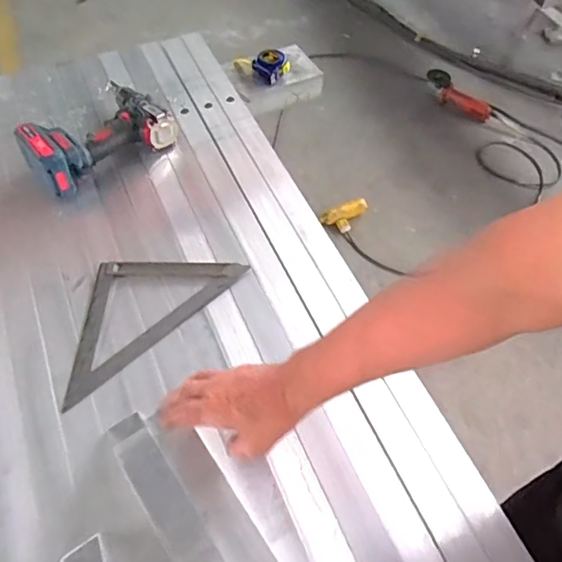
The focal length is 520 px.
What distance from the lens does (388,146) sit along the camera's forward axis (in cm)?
177.6

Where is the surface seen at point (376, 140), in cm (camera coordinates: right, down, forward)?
(33.7, -49.4, 178.6)

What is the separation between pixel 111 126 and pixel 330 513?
645mm

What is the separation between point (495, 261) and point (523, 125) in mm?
1774

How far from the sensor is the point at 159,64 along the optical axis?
3.243ft

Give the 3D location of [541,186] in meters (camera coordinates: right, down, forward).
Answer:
(0.900, -0.326, 1.740)

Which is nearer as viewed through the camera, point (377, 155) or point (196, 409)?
point (196, 409)

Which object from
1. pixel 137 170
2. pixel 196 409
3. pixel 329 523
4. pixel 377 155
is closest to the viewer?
pixel 196 409

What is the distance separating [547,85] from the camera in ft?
6.485

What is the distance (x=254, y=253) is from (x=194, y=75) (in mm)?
432

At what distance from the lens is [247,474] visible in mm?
569

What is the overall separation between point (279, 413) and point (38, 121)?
726mm

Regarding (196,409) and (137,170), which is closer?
(196,409)

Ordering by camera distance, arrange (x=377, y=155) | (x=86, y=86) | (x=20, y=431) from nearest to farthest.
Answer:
(x=20, y=431) → (x=86, y=86) → (x=377, y=155)

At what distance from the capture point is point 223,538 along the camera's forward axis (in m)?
0.505

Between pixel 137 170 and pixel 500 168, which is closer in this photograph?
pixel 137 170

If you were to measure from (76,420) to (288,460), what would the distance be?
251mm

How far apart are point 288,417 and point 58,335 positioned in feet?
1.192

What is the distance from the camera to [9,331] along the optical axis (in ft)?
2.219

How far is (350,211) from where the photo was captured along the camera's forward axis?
159.7cm

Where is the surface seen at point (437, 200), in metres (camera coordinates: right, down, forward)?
(0.516, -0.265, 1.677)

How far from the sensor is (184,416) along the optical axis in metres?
0.504

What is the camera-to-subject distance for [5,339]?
2.193 feet
